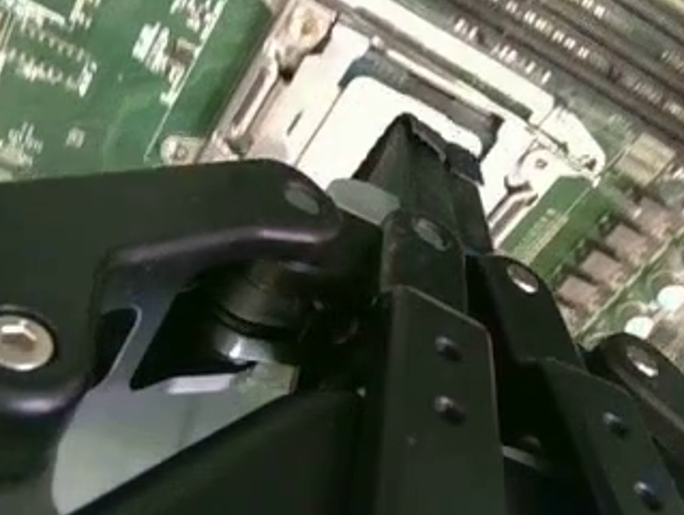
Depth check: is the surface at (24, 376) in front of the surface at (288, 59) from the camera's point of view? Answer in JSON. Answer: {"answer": true}
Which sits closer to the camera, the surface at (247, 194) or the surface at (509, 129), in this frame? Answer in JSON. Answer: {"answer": "surface at (247, 194)"}
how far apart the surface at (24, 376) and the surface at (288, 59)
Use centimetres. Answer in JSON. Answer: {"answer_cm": 15.2}
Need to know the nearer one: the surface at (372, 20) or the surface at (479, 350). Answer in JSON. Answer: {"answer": "surface at (479, 350)"}
